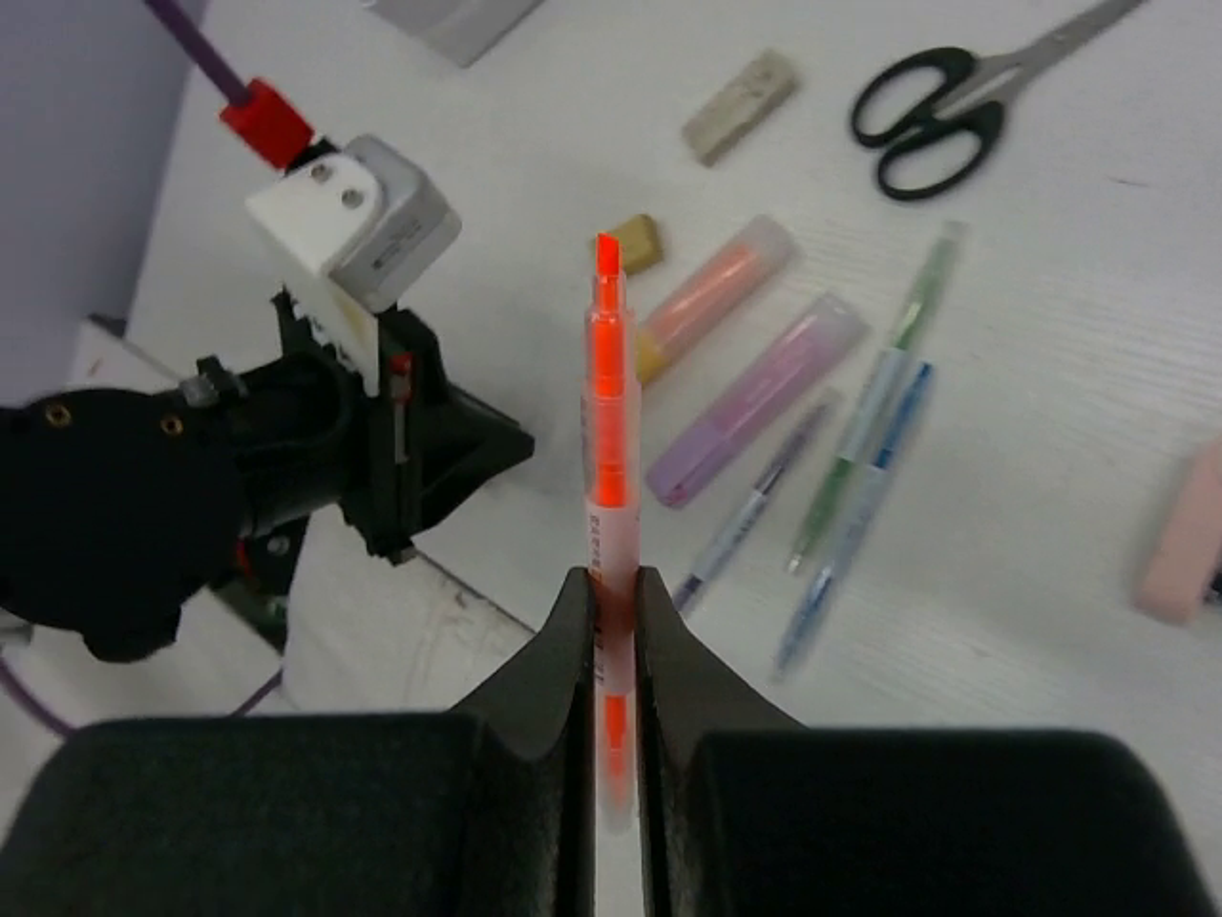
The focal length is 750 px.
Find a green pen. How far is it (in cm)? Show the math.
Pixel: (888, 377)
Opposite edges: (796, 572), (961, 223)
Size in the image = √((961 - 796)² + (572 - 223)²) = 386 px
Actual size ≈ 15.4 cm
Depth = focal length × actual size / size in the image = 750 × 15.4 / 386 = 29.9 cm
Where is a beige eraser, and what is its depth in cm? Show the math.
Pixel: (638, 237)
Opposite edges: (626, 220), (649, 266)
Size in the image = √((649 - 626)² + (266 - 220)²) = 51 px
Actual size ≈ 2.5 cm
Depth = focal length × actual size / size in the image = 750 × 2.5 / 51 = 36.8 cm
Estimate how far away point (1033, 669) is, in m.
0.270
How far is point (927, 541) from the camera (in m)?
0.292
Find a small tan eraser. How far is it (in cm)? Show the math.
Pixel: (766, 85)
Opposite edges: (691, 149), (789, 61)
Size in the image = √((789 - 691)² + (149 - 61)²) = 132 px
Actual size ≈ 5.5 cm
Depth = focal length × actual size / size in the image = 750 × 5.5 / 132 = 31.2 cm
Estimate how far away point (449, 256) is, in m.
0.444
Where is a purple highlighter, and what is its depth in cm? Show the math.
Pixel: (829, 329)
Opposite edges: (657, 497), (851, 308)
Size in the image = √((851 - 657)² + (497 - 308)²) = 271 px
Actual size ≈ 11.6 cm
Depth = focal length × actual size / size in the image = 750 × 11.6 / 271 = 32.1 cm
